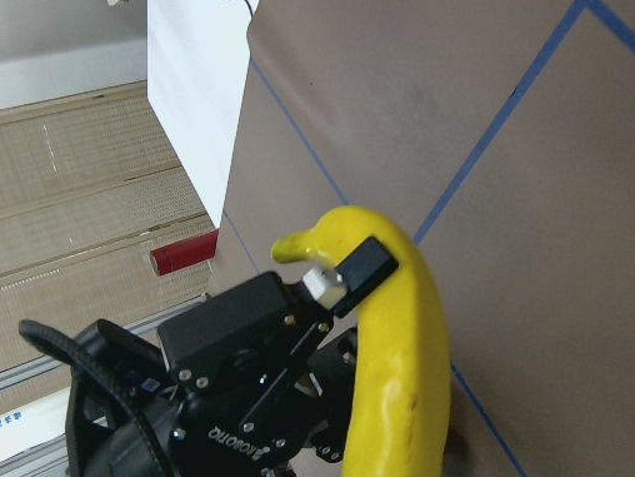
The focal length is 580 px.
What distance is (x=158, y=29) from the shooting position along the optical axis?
4.923 feet

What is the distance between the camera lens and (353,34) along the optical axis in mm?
626

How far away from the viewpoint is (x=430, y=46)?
1.746ft

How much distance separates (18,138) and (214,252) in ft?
4.64

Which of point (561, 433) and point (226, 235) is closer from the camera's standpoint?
point (561, 433)

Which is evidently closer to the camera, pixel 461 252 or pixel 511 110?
pixel 511 110

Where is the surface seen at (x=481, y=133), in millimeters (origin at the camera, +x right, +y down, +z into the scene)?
(148, -95, 513)

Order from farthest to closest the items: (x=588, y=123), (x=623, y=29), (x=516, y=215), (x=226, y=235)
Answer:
(x=226, y=235), (x=516, y=215), (x=588, y=123), (x=623, y=29)

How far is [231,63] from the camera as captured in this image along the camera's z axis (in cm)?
117.0

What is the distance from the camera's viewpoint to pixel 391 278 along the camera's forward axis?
278 millimetres

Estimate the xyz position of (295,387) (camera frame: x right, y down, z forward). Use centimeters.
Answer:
(-1.1, 7.7, 30.2)

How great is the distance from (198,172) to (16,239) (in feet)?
3.07

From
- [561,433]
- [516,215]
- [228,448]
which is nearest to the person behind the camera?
[228,448]

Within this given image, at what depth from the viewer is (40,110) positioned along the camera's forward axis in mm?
2433

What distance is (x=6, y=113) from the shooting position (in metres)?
2.38

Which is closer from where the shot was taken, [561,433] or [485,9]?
[485,9]

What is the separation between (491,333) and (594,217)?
0.19 meters

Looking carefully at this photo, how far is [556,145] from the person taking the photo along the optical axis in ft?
1.48

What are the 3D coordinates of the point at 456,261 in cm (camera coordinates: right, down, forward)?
(14.7, 2.4, 60.4)

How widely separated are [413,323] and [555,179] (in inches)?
10.35

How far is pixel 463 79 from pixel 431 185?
124 mm

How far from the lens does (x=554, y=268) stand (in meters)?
0.49

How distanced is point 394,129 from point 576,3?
0.25 m
